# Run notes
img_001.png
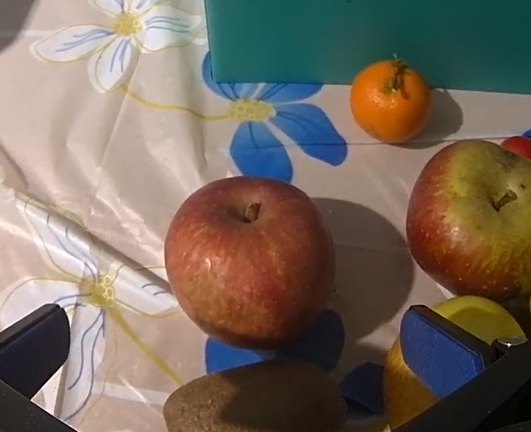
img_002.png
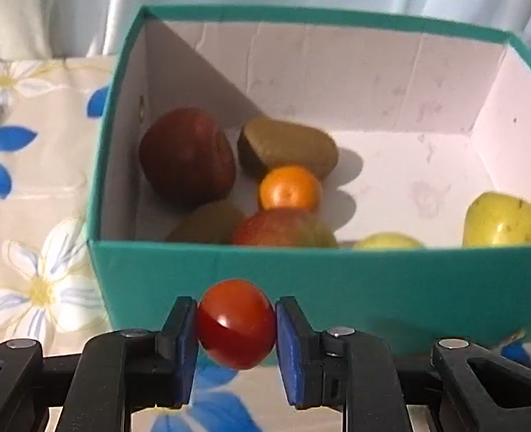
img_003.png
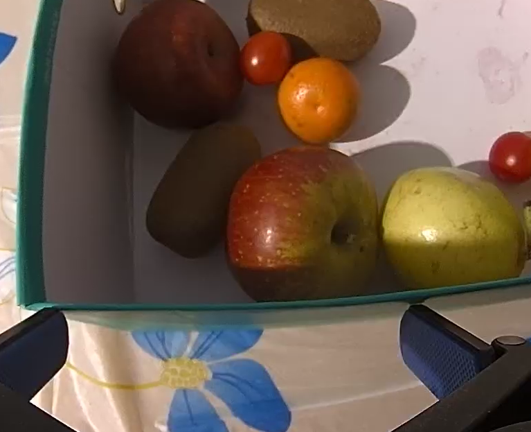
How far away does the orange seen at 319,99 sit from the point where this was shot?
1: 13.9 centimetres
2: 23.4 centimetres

2

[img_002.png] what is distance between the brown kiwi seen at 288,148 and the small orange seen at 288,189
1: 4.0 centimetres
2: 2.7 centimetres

1

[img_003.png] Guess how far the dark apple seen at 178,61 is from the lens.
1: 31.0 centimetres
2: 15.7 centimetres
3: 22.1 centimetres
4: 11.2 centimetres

3

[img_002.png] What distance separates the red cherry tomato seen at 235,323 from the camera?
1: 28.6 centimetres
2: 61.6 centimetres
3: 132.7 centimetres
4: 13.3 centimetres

4

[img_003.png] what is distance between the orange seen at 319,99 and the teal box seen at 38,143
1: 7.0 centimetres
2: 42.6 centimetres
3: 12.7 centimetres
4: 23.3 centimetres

3

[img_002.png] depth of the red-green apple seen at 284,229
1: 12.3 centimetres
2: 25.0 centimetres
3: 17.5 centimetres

2

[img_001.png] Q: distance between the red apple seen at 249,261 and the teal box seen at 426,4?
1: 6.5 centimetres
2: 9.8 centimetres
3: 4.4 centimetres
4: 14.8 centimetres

4

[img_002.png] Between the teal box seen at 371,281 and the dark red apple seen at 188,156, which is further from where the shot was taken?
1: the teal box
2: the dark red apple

2

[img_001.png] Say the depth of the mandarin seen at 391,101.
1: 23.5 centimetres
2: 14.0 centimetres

1

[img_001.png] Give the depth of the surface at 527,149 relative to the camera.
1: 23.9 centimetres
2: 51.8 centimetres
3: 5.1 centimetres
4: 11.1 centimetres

1

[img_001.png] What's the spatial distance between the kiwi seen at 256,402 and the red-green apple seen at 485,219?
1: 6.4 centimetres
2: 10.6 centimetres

2

